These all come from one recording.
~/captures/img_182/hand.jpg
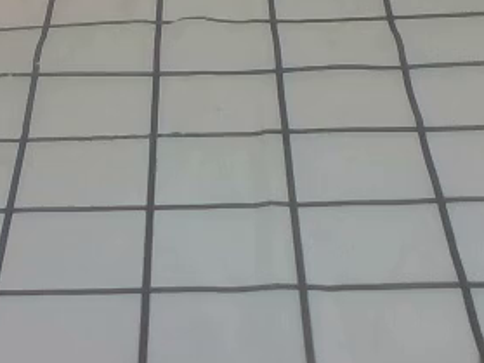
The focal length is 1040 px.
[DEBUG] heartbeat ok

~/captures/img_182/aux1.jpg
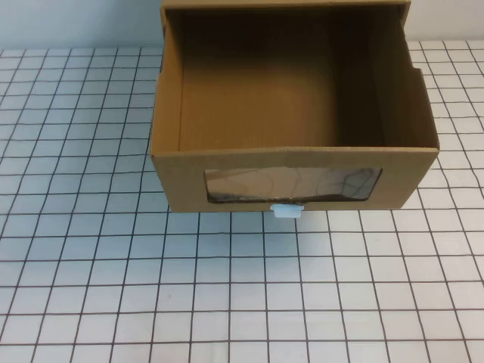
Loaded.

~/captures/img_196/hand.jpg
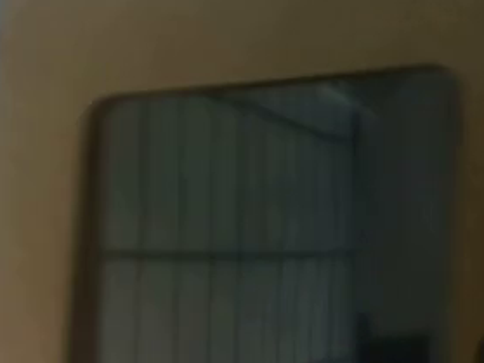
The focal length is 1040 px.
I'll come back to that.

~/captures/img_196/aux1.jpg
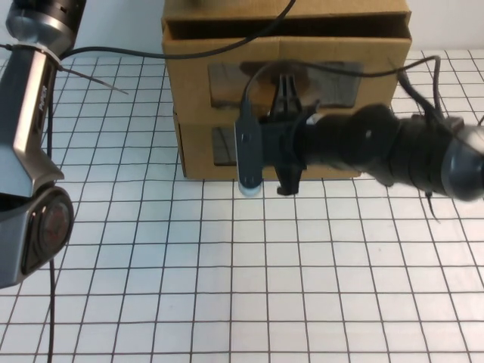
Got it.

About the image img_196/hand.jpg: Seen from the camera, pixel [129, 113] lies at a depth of 8.5 inches.
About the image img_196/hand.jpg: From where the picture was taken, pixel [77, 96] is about 8.7 inches away.
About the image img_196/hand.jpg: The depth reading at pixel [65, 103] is 8.7 inches.
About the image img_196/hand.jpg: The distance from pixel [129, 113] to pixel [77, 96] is 0.5 inches.
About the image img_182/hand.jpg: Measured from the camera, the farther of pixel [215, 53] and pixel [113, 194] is pixel [215, 53].
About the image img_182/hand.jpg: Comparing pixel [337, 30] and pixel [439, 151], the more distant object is pixel [337, 30].
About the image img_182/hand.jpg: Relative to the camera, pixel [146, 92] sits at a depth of 16.0 inches.
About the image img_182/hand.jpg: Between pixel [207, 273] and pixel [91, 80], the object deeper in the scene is pixel [91, 80].
